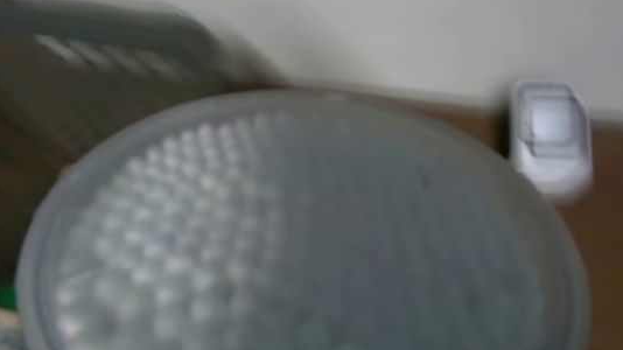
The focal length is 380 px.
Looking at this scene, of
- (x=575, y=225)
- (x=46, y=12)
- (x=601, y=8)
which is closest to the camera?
(x=46, y=12)

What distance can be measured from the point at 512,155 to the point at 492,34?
0.564 feet

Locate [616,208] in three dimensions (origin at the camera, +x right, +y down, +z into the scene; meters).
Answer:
(0.433, 0.047, 0.550)

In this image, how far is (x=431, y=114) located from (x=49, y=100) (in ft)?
1.752

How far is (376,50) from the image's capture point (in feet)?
1.728

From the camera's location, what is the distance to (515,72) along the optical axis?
1.697ft

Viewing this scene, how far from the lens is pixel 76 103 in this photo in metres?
0.442

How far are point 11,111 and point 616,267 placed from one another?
30.74 inches

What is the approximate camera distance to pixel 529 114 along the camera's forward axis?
0.544m

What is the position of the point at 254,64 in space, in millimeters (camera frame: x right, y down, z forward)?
(-89, -173, 593)

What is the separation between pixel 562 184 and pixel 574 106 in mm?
123

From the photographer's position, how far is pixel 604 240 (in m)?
0.526

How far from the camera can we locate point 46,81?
421 mm

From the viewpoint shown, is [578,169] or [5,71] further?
[578,169]

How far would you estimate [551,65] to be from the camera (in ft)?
1.638

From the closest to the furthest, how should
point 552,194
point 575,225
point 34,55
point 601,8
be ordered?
point 34,55
point 601,8
point 552,194
point 575,225

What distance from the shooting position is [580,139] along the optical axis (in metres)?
0.513

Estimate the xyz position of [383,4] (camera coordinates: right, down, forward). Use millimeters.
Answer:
(87, -208, 466)

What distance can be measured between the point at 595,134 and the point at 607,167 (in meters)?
0.052

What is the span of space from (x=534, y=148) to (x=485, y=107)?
10.0 centimetres

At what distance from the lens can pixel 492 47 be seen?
1.608ft

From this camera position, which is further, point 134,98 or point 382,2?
point 382,2

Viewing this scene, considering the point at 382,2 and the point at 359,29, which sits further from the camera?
the point at 359,29
